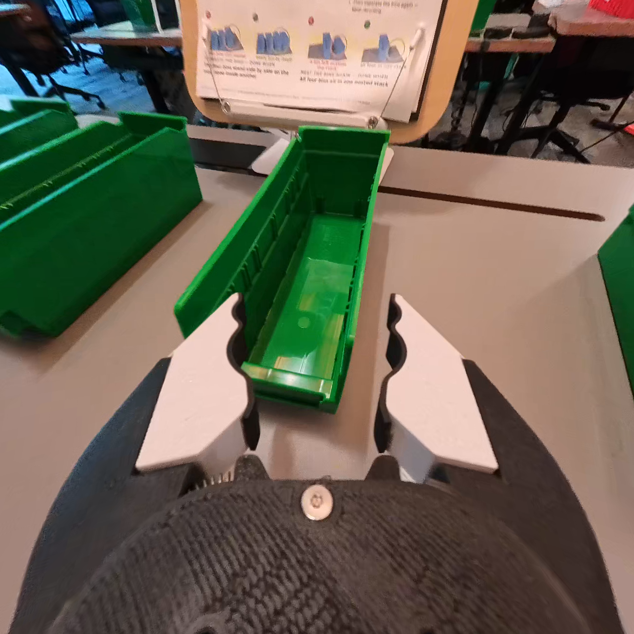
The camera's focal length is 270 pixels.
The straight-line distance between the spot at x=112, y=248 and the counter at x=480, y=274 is 16 inches.
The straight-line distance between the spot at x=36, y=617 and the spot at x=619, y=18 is 76 inches.
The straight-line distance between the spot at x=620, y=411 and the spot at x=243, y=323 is 12 inches.
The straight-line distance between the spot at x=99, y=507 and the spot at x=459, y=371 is 4 inches.
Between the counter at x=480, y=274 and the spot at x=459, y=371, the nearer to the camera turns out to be the spot at x=459, y=371.
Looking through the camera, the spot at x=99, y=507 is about 2 inches away.
